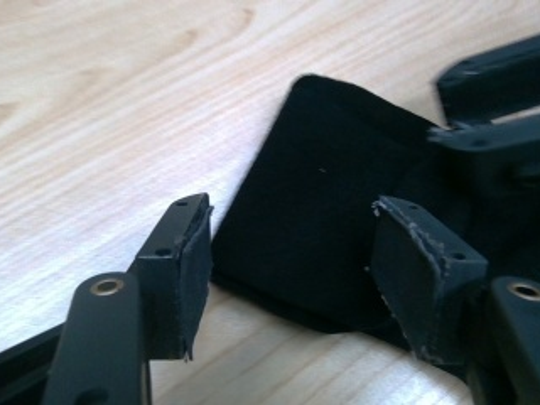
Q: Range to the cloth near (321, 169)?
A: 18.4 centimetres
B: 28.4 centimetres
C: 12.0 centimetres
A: C
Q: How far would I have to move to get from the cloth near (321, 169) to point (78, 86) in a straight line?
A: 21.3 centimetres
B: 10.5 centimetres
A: B
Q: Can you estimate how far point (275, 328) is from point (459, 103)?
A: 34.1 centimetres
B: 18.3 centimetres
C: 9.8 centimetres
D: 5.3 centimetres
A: C
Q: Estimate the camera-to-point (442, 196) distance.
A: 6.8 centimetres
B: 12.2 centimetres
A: B
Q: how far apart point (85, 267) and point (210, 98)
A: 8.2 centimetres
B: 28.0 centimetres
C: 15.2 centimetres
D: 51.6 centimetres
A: A
